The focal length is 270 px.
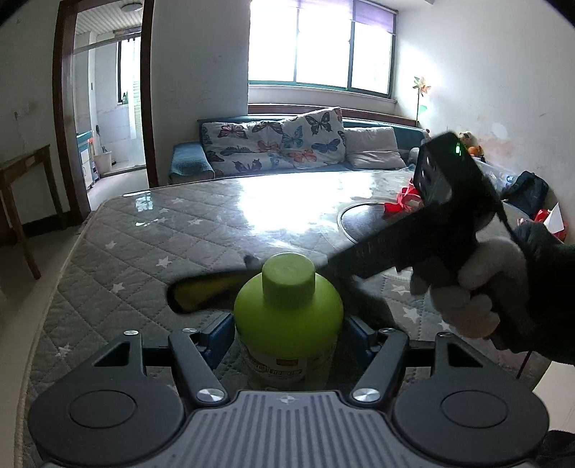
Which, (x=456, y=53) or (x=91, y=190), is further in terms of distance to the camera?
(x=91, y=190)

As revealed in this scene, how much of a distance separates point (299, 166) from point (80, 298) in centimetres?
175.5

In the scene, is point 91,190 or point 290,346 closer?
point 290,346

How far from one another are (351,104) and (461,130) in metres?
1.26

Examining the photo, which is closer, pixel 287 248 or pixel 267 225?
pixel 287 248

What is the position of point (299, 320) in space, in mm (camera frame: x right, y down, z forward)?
(5, 29, 112)

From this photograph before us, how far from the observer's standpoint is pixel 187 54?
4.699 ft

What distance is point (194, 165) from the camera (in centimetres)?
120.6

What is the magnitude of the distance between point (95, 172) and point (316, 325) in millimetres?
3846

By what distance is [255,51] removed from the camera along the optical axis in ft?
7.09

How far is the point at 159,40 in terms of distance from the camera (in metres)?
1.28

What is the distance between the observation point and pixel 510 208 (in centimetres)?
61.0

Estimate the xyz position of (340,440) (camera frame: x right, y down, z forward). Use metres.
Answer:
(0.011, 0.039, 0.046)

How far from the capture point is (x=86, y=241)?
363mm

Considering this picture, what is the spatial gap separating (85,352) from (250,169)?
162.3 cm

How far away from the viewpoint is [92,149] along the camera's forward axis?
8.658 ft

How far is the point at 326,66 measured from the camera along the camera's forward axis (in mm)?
2433

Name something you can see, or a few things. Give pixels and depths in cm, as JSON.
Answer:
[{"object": "capped lime-green bottle", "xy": [288, 324], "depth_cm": 11.2}]
